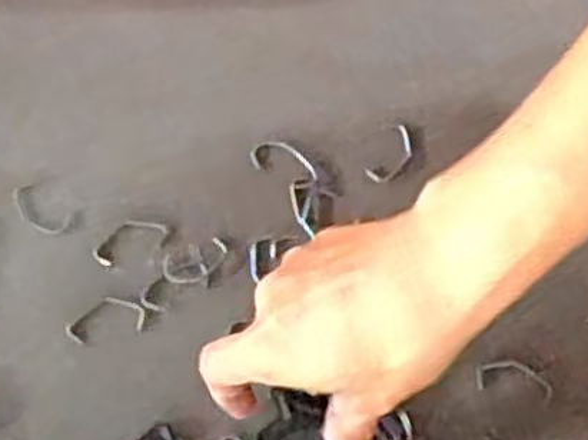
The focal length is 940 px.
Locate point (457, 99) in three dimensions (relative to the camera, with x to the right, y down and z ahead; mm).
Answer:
(80, -60, 472)

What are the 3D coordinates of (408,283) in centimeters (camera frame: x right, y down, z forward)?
(3.8, 2.1, 32.1)

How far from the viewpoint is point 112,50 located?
493 mm

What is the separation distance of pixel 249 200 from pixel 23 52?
0.503ft

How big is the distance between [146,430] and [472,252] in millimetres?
183

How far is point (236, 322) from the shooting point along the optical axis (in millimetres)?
433

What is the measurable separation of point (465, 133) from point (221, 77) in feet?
0.41

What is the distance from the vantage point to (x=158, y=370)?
427 mm

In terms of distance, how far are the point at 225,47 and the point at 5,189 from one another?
13.5cm

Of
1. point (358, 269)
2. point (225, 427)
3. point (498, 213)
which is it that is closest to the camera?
point (498, 213)

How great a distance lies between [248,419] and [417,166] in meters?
0.14

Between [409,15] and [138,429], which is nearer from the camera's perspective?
[138,429]

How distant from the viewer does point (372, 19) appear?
50.0 cm

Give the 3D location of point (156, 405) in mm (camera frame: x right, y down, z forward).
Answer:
(-62, 83, 421)

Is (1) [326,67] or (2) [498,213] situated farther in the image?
(1) [326,67]

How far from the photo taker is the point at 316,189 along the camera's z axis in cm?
45.7

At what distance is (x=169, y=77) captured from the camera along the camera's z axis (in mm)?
483

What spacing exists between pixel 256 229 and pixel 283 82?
82 mm

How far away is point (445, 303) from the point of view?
31.4cm

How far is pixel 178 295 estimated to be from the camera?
0.44m

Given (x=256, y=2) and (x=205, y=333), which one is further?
(x=256, y=2)

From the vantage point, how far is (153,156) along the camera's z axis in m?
0.46

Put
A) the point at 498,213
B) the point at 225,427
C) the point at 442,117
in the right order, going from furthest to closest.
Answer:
the point at 442,117
the point at 225,427
the point at 498,213
